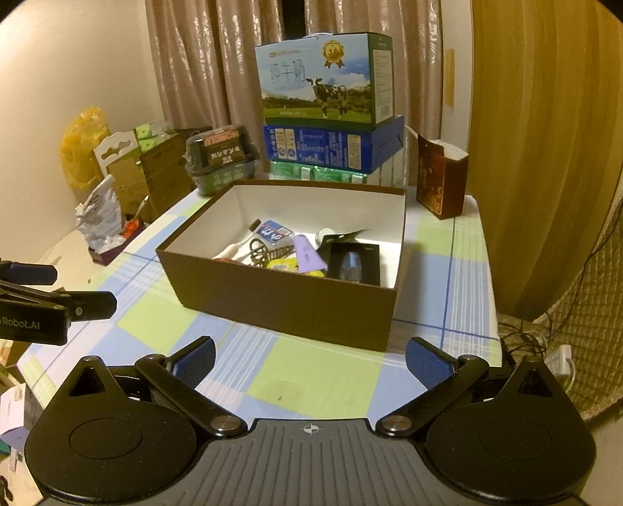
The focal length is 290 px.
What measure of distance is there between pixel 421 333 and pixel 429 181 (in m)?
0.329

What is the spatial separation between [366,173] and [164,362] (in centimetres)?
52.5

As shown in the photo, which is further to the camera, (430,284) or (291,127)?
(291,127)

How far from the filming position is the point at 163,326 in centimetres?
41.4

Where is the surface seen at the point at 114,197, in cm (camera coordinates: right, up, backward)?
(-85.4, 31.1, -103.0)

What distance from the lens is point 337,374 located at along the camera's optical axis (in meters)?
0.332

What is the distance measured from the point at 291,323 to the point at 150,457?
0.323 meters

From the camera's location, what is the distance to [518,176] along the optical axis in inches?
20.69

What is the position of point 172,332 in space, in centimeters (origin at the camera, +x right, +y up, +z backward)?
(-21.3, -9.8, -40.4)

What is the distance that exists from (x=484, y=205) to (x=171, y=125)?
4.948ft

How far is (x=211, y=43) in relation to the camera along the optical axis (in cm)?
96.1

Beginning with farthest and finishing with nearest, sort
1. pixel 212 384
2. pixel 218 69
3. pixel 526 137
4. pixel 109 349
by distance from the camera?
1. pixel 218 69
2. pixel 526 137
3. pixel 109 349
4. pixel 212 384

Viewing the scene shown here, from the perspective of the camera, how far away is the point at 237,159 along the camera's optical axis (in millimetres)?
681

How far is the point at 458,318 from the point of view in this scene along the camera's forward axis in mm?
369

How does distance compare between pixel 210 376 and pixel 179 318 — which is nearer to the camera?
pixel 210 376

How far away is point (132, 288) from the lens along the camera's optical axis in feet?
1.614

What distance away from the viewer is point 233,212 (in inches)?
21.30

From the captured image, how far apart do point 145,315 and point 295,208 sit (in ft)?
1.083

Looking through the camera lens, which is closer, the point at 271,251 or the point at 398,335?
the point at 398,335

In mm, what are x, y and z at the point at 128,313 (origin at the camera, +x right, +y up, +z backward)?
(-327, -81, -443)

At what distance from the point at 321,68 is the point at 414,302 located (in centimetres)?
43.3

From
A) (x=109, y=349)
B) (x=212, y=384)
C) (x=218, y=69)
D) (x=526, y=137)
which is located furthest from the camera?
(x=218, y=69)

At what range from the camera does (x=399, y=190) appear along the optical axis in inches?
17.19
